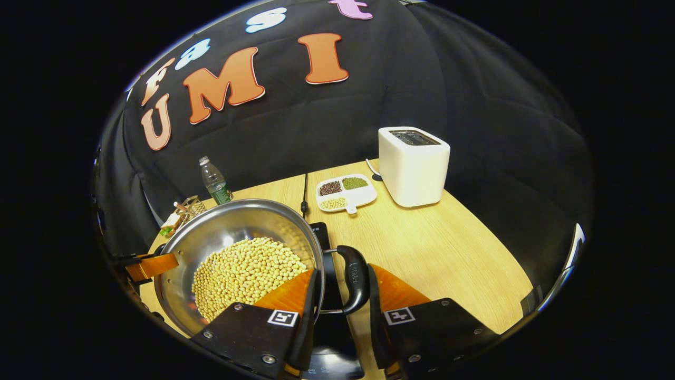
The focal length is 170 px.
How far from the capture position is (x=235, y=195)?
59.0cm

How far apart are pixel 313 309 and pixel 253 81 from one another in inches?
27.35

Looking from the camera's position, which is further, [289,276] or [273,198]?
[273,198]

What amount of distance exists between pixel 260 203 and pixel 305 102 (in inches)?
18.70

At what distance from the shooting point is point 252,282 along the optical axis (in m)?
0.172

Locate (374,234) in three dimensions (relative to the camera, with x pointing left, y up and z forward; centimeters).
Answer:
(-7.1, -8.9, 31.2)

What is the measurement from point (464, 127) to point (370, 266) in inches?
29.88

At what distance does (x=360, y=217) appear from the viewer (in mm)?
363

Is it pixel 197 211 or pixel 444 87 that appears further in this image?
pixel 444 87

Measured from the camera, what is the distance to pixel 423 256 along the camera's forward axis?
244 millimetres

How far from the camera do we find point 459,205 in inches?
12.82

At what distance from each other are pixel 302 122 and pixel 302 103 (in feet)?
0.269

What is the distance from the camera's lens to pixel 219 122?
472mm

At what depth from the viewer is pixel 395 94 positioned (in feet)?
1.708

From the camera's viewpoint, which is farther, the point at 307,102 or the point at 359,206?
the point at 307,102

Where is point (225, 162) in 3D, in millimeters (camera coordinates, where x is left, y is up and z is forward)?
(470, 149, 577)

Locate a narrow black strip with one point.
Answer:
(319, 232)

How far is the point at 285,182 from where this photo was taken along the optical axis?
0.587 metres
